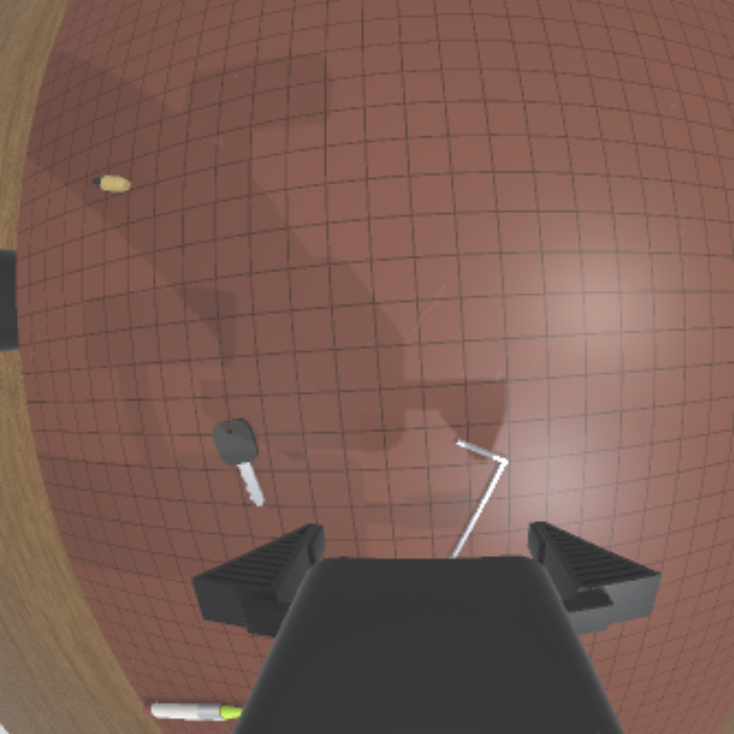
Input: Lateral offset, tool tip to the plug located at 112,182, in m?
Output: Left: 0.178 meters.
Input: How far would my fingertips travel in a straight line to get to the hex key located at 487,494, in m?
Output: Around 0.055 meters.
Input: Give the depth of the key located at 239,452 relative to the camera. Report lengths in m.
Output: Around 0.198 meters.
